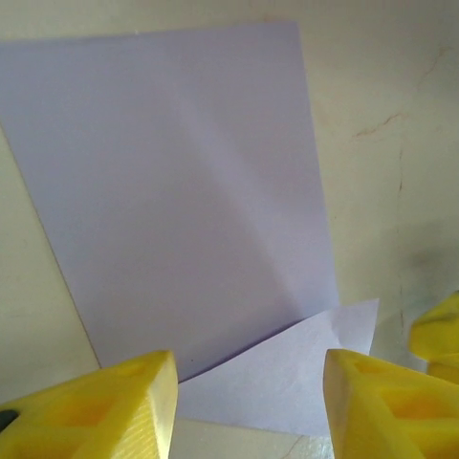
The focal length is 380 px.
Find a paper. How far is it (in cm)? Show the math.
Position in the image: (163, 145)
Endpoints: (135, 36), (187, 377)
Apparent size = √((187 − 135)² + (377 − 36)²) = 345 px
True size ≈ 10.7 cm
Depth = focal length × true size / apparent size = 380 × 10.7 / 345 = 11.8 cm
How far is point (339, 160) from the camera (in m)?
0.160
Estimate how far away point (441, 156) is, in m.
0.211
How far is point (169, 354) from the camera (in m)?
0.090
